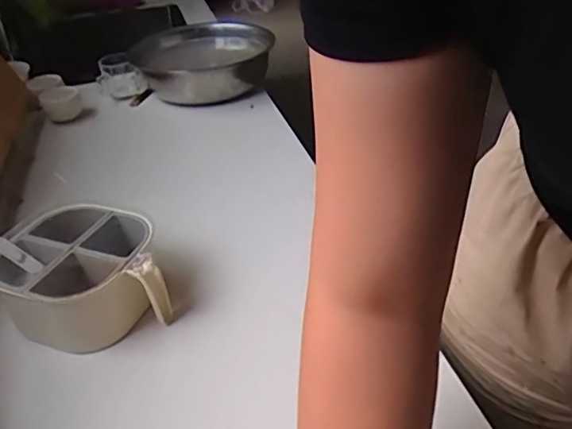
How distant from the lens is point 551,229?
0.410 meters

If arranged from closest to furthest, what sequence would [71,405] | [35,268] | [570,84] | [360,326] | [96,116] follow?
1. [360,326]
2. [570,84]
3. [71,405]
4. [35,268]
5. [96,116]

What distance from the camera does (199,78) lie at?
0.951 m

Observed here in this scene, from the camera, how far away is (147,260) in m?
0.541

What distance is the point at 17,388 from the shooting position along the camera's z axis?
51.9 centimetres

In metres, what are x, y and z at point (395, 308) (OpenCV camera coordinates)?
(0.062, 0.054, 0.313)

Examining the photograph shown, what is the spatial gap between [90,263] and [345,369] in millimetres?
334

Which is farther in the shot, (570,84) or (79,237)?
(79,237)

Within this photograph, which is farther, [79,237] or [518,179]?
[79,237]

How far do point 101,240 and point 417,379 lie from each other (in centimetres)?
38.5

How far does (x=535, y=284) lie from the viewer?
43.8 cm

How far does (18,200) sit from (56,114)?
21.7cm

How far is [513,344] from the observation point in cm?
48.3

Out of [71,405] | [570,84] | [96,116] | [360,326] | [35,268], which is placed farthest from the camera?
[96,116]

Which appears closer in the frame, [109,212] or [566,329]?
[566,329]

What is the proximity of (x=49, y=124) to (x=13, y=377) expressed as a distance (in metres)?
0.549

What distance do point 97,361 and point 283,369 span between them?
203mm

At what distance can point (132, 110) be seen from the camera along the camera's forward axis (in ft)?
3.292

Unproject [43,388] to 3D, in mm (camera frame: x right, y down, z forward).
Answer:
(-228, 164, 515)

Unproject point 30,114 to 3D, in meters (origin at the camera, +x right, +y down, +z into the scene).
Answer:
(-0.466, -0.182, 1.002)

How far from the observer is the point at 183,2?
164.5cm

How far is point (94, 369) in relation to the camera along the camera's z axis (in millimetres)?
529

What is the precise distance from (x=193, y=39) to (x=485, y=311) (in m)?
0.810
